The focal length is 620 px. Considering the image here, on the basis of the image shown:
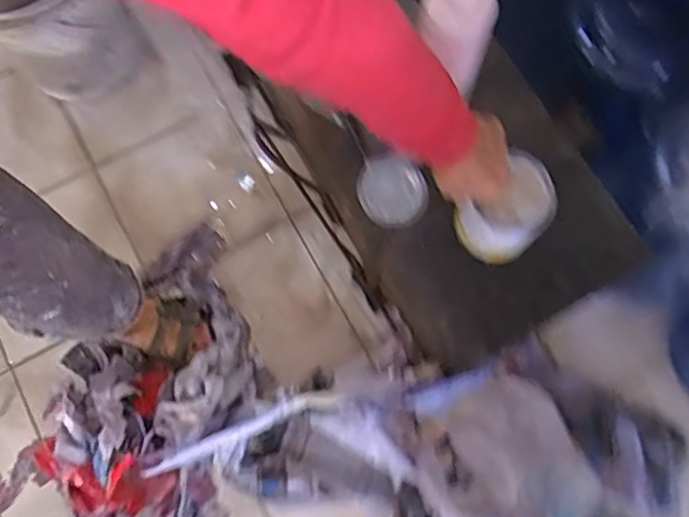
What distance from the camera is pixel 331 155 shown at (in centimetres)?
92.4

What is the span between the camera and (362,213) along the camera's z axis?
875 mm

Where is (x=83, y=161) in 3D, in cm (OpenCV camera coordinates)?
(-52.4, -19.4, 126.3)

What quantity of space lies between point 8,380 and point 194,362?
37.6 cm

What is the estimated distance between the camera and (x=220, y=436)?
0.994 metres

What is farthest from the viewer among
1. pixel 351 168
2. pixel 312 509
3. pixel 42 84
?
pixel 42 84

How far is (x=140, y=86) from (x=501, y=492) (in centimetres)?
103.9

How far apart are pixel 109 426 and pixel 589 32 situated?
0.981m

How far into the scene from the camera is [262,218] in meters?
1.263

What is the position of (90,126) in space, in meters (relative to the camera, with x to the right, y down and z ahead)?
(-0.515, -0.267, 1.275)

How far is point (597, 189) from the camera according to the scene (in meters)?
0.872

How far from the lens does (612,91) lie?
0.925 m

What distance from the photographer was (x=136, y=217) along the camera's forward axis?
4.105 ft

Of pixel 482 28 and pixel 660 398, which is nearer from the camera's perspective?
pixel 482 28

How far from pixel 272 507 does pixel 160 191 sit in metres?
0.648

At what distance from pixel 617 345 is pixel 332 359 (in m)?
0.526

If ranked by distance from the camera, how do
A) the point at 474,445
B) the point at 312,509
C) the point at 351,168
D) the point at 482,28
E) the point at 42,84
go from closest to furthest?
the point at 482,28 < the point at 351,168 < the point at 474,445 < the point at 312,509 < the point at 42,84

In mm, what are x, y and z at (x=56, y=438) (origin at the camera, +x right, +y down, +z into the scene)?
(-512, 320, 1131)

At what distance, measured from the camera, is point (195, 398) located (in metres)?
1.032

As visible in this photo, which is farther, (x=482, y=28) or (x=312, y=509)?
(x=312, y=509)

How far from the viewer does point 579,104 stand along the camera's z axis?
89.9cm

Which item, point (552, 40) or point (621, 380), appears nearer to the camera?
point (552, 40)

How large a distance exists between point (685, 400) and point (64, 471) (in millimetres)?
1081
